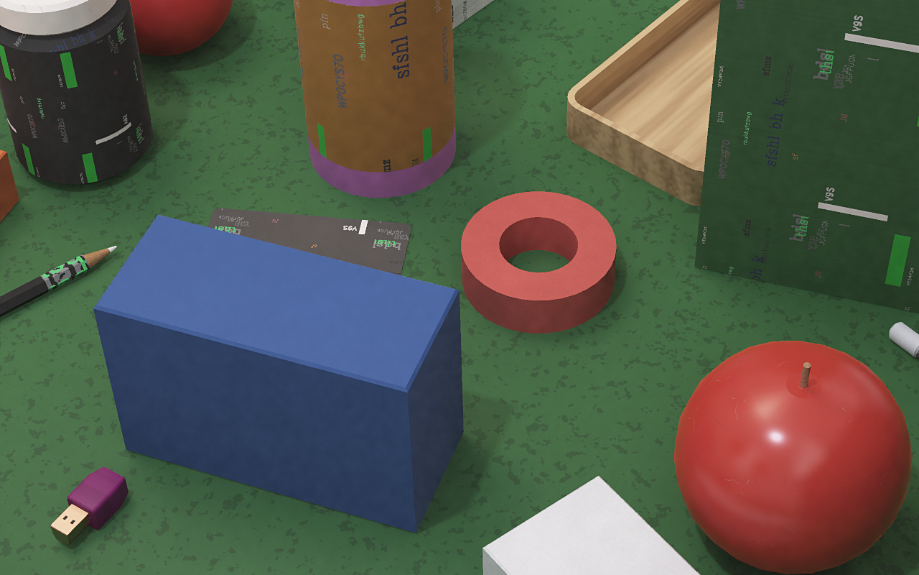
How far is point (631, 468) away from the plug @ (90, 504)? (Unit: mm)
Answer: About 200 mm.
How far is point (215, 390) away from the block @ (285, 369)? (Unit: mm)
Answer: About 36 mm.
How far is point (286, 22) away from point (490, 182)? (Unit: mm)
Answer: About 149 mm.
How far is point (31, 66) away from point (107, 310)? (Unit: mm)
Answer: About 155 mm.
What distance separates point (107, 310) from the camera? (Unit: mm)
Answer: 661 mm.
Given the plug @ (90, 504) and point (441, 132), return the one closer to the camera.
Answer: The plug @ (90, 504) is the nearer one.
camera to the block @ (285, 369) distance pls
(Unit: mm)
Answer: That's 648 mm.
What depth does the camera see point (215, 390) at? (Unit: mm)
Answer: 671 mm.
